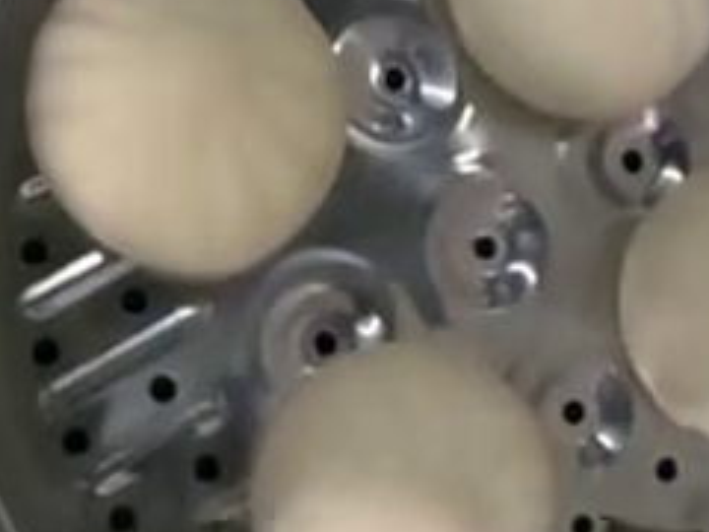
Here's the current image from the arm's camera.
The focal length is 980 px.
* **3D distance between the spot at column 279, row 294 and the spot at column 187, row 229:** 0.036 m
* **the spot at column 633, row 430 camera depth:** 0.265 m
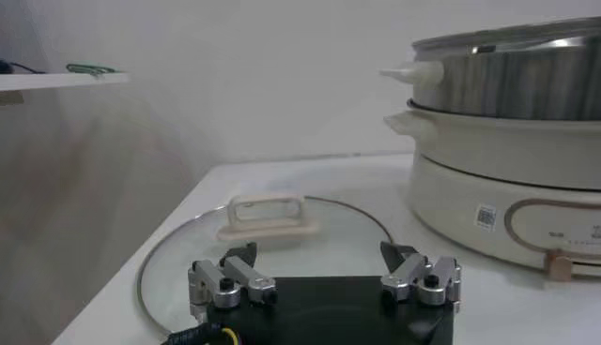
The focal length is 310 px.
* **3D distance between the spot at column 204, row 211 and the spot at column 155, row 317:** 0.228 m
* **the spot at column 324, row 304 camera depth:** 0.150 m
